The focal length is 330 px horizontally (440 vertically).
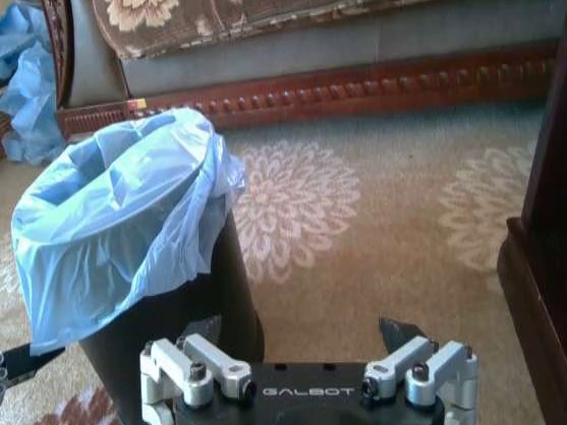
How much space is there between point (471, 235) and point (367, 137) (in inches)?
14.43

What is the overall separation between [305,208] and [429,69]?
0.357 m

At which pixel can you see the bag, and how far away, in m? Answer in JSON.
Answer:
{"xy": [114, 221], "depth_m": 0.291}

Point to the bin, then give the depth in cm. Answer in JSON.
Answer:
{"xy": [218, 290], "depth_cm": 38.1}

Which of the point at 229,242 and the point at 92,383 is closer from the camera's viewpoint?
the point at 229,242

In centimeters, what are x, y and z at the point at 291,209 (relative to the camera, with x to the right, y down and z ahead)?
(1.8, -0.4, 73.7)

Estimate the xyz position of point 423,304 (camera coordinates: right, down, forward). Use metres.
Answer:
(0.216, 0.106, 0.510)

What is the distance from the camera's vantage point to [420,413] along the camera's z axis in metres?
0.117

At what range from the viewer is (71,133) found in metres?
1.007

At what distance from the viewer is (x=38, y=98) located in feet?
3.607

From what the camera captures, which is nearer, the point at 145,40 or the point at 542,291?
the point at 542,291

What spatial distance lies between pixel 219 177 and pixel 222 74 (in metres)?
0.572

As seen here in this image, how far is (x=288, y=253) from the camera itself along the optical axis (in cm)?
64.3

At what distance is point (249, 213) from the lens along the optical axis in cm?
75.7

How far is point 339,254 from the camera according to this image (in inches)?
24.22

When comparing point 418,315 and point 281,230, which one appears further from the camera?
point 281,230

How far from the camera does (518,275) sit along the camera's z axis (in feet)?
1.465

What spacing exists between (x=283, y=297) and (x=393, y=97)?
1.463 ft

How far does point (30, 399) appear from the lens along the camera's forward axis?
0.514m
